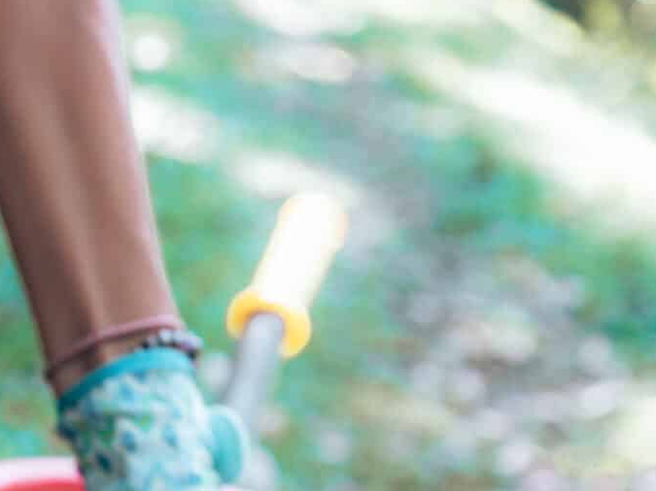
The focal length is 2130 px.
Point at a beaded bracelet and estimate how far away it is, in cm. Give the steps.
Pixel: (126, 330)
Opposite edges: (43, 370), (193, 333)
Apparent size = √((193 - 43)² + (370 - 333)²) = 154 px
Real size ≈ 6.2 cm
Distance = focal length · real size / apparent size = 2130 · 6.2 / 154 = 85.8 cm
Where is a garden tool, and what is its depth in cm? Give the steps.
Pixel: (277, 316)
Opposite edges: (237, 479), (313, 193)
Apparent size = √((313 - 237)² + (479 - 193)²) = 296 px
Real size ≈ 14.1 cm
Distance = focal length · real size / apparent size = 2130 · 14.1 / 296 = 101.5 cm
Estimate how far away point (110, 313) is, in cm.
83.9
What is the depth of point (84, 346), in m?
0.84
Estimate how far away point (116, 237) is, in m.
0.85
